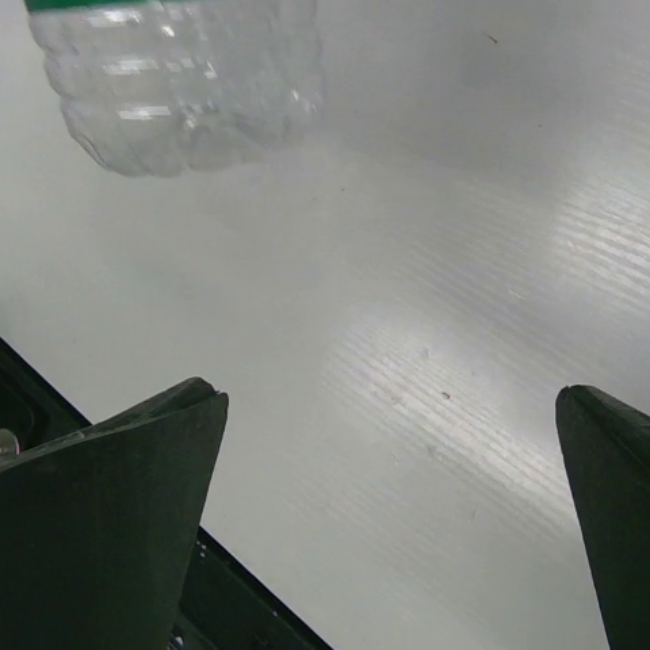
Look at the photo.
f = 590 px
Along the gripper's pointing direction, how far is the fingertip plane from the bottle near (184, 80)?
24 mm
Is the bottle near (184, 80) to the gripper's left or to its right?
left
